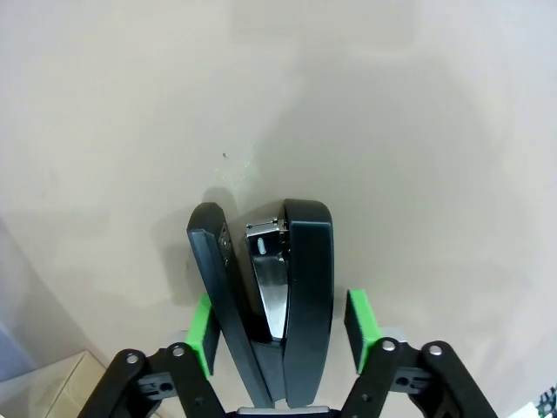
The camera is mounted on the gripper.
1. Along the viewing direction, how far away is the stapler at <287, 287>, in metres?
0.132 metres
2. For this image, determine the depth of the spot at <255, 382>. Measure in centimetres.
14.6 centimetres
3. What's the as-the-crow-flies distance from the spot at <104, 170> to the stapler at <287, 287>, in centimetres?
10.3 centimetres
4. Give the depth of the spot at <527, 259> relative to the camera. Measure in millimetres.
158 millimetres
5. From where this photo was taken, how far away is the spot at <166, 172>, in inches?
5.4 inches
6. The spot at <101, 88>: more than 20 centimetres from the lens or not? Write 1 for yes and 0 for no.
0
